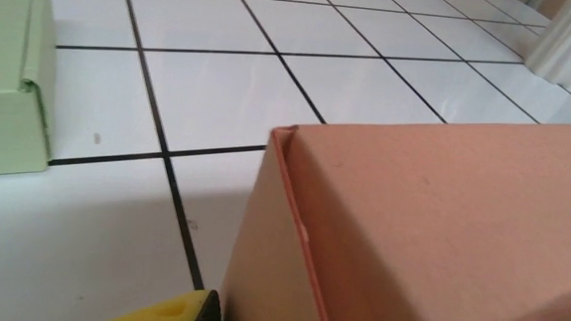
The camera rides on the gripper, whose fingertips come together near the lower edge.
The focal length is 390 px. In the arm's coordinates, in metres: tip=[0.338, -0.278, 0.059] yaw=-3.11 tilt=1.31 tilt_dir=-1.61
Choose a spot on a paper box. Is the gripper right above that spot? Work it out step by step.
Paper box: pixel (387, 302)
Spot straight below the gripper: (280, 309)
Error right in the image ≈ 0.005 m
Error up in the image ≈ -0.018 m
Image right, in the arm's axes = (cos(yaw), sin(yaw)) = (cos(-3.11), sin(-3.11)) = (-1.000, -0.032)
Image up, in the arm's axes = (-sin(yaw), cos(yaw)) = (0.032, -1.000)
Move = error right × image right + error up × image up = 0.005 × (-1.000, -0.032) + (-0.018) × (0.032, -1.000) = (-0.006, 0.018) m
New position = tip + move = (0.338, -0.278) + (-0.006, 0.018) = (0.332, -0.260) m
Length of the move = √((-0.006)² + 0.018²) = 0.019 m
Lined up (within 0.02 m)? 0.019 < 0.02, so yes
